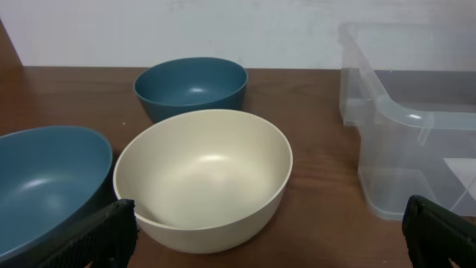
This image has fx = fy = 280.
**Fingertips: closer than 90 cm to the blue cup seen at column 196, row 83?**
yes

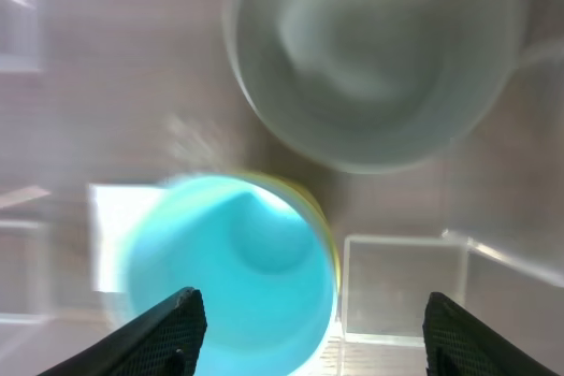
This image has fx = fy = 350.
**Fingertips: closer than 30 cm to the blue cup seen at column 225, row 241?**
yes

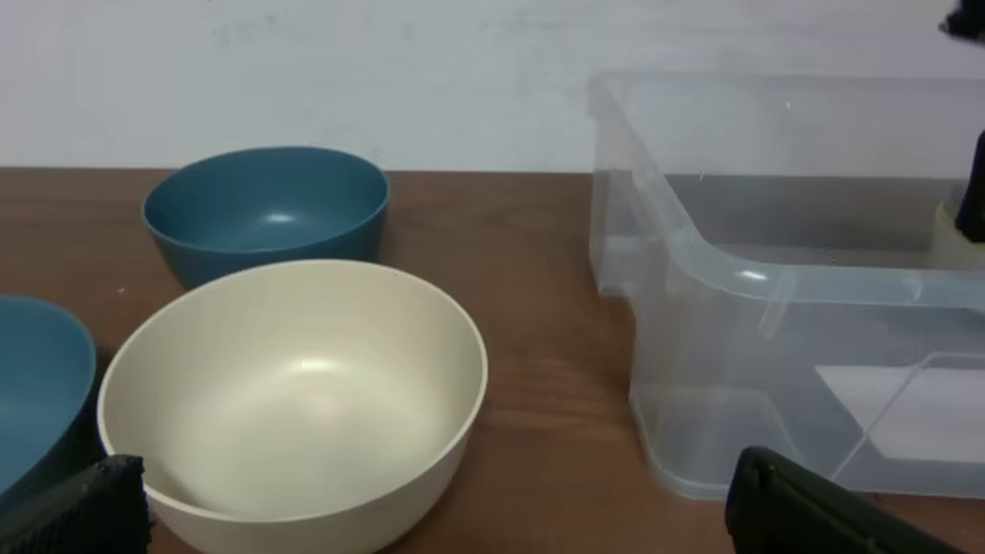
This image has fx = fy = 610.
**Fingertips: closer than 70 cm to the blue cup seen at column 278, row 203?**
yes

